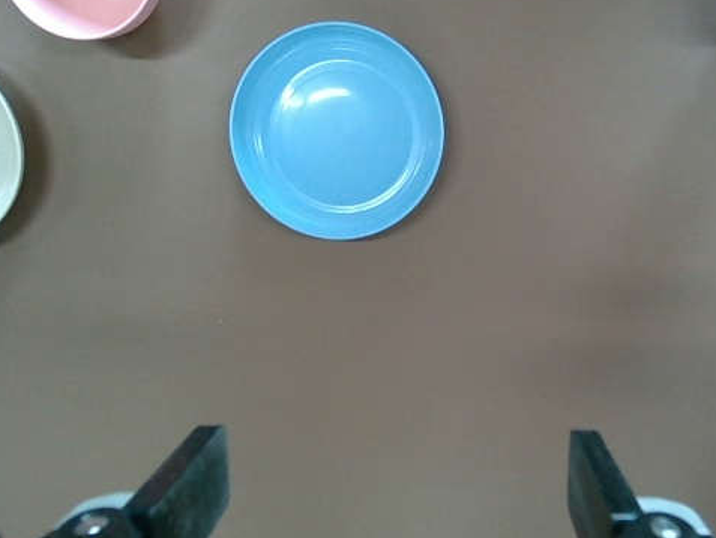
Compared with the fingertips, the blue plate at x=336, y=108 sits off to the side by 86 mm left.
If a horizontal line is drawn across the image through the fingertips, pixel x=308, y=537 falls below it.
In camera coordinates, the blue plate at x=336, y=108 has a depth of 557 mm.
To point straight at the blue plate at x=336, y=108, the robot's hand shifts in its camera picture up.
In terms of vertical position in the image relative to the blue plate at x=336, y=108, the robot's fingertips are further down.
